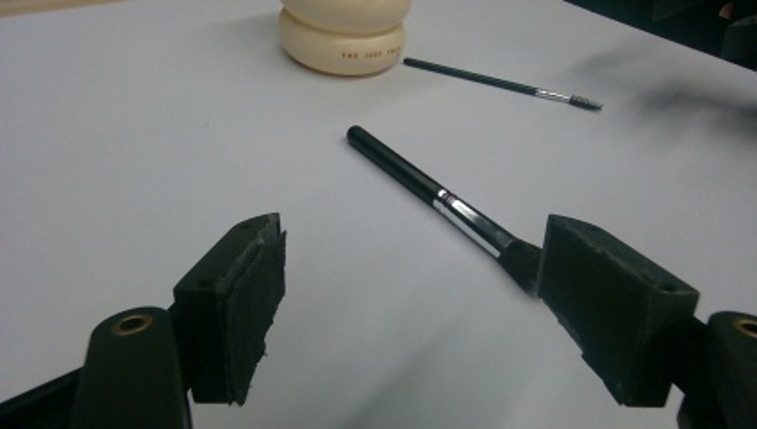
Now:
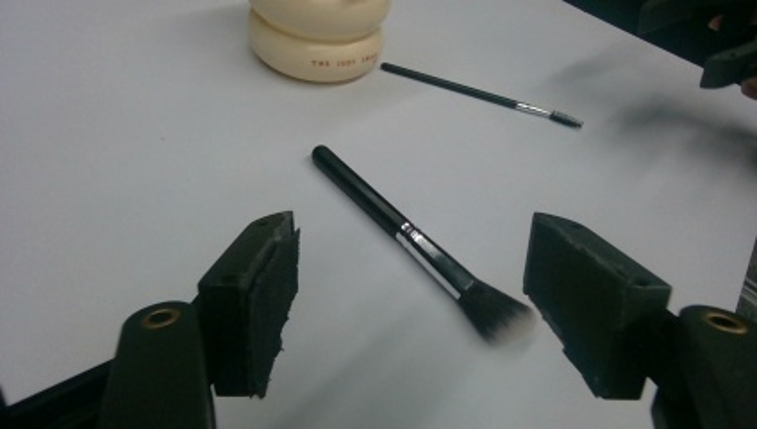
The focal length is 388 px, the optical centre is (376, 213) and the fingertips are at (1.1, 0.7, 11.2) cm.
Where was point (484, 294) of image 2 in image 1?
[524, 250]
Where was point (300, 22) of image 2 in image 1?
[329, 17]
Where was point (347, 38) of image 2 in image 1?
[373, 31]
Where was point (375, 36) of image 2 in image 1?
[398, 31]
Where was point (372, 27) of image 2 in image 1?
[395, 22]
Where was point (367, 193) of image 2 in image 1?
[404, 167]
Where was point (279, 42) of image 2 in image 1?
[309, 37]
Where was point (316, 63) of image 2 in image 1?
[345, 55]
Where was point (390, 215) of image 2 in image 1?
[426, 184]
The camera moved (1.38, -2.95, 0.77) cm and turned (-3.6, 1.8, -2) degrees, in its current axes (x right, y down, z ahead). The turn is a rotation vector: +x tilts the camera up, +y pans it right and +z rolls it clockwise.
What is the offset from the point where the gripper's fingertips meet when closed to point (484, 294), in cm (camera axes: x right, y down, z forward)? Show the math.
Match in image 1: (524, 250)
Lens distortion: small
Without the rotation = (524, 250) rotated by (3.6, -1.8, 2) degrees = (509, 230)
Parallax in y = 230 - 294 = -64 px
Pixels from centre = 230 - 213 = 17 px
Depth = (focal length · move down - pixels from centre · move ahead) / parallax = (388 · (-2.95) - 17 · 0.77) / (-64) = (-1144.6 - 13.09) / (-64) = -1157.69 / (-64) = 18.1 cm
Right of the camera = (x - centre x) · depth / focal length = (484 - 376) · 18.1 / 388 = 5.0 cm
Down from the camera = (y - centre y) · depth / focal length = (294 - 213) · 18.1 / 388 = 3.8 cm
Offset = (right, down, depth) - fingertips = (5.0, 3.8, 18.1) - (1.1, 0.7, 11.2) = (3.9, 3.1, 6.9) cm
Between the fingers? no
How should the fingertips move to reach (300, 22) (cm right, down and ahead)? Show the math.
Match in image 1: (329, 17)
Lens distortion: small
Without the rotation = (329, 17) rotated by (3.6, -1.8, 2) degrees = (322, -17)
Parallax in y = -17 - 22 = -39 px
Pixels from centre = -17 - 213 = -230 px
Depth = (focal length · move down - pixels from centre · move ahead) / parallax = (388 · (-2.95) - (-230) · 0.77) / (-39) = (-1144.6 - (-177.1)) / (-39) = -967.5 / (-39) = 24.8 cm
Right of the camera ≈ -4.9 cm
Down from the camera ≈ -12.3 cm
Offset = (right, down, depth) - fingertips = (-4.9, -12.3, 24.8) - (1.1, 0.7, 11.2) = (-6.0, -13.0, 13.6) cm
Between the fingers? no
